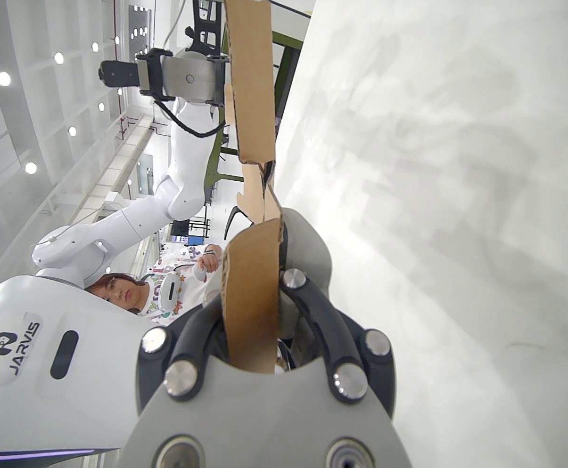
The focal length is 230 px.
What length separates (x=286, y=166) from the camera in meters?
0.585

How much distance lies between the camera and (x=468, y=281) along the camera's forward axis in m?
0.187

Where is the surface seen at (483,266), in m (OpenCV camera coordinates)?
(0.160, 0.026, 0.176)

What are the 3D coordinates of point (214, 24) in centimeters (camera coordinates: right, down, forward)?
(-8.4, -25.4, 24.5)

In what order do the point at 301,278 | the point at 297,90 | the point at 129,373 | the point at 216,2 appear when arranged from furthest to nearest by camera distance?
the point at 297,90, the point at 129,373, the point at 216,2, the point at 301,278

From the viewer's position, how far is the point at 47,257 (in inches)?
16.42

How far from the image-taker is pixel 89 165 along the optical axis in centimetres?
503.4

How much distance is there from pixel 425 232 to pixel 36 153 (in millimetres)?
6061

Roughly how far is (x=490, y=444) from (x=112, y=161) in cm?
731.3

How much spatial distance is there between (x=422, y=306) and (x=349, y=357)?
0.678ft

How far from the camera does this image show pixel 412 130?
23.9cm

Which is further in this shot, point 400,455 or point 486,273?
point 486,273

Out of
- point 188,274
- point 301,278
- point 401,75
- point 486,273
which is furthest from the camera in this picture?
point 188,274

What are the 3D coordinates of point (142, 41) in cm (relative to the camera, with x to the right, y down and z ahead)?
(-370.1, -502.5, 516.4)

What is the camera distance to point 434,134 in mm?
216

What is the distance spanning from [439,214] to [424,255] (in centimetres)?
4.3

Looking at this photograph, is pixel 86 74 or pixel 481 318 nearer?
pixel 481 318

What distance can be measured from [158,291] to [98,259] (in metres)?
0.504

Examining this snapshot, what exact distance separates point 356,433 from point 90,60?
7.480 meters

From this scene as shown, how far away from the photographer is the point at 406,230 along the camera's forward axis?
9.75 inches

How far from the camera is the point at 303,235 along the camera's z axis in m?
0.106

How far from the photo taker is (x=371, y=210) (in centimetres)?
29.9

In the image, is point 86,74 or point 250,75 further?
point 86,74
